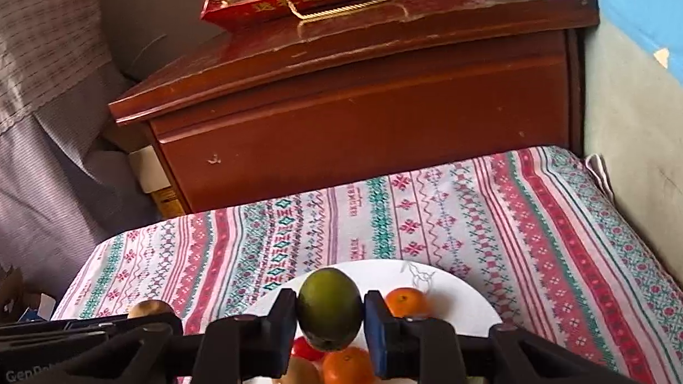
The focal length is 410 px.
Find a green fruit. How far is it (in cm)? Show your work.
Pixel: (329, 315)
Opposite edges: (329, 267), (329, 352)
Size in the image = 352 − 267 = 85 px
Real size ≈ 3.0 cm
Distance = focal length × real size ÷ size in the image = 410 × 3.0 ÷ 85 = 14.5 cm
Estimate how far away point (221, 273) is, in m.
0.37
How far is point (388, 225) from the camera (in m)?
0.36
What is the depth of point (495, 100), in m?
0.35
